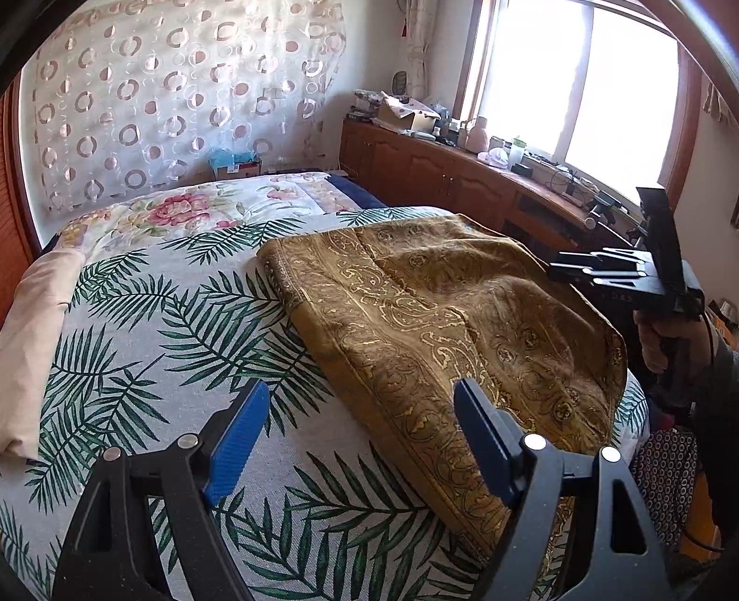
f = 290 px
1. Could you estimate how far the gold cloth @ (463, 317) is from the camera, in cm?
Maybe 23.8 cm.
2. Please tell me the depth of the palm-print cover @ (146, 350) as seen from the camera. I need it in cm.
About 17.5 cm.
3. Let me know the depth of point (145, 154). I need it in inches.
It's 48.6 in away.
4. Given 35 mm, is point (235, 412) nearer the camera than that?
No.
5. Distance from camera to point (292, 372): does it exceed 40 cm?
No.
